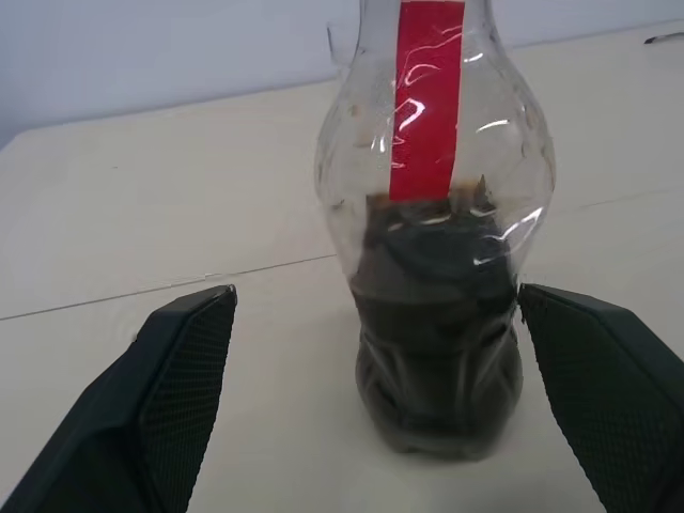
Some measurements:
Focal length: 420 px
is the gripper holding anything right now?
no, its jaws are open
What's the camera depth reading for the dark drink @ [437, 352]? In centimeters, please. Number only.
10.6
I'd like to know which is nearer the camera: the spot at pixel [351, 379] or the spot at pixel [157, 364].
spot at pixel [157, 364]
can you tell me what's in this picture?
a clear plastic bottle with a red label and some dark liquid in the bottom stands on a whitish surface, with two dark gripper fingers open on either side.
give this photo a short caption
bottle of dark liquid between open gripper jaws
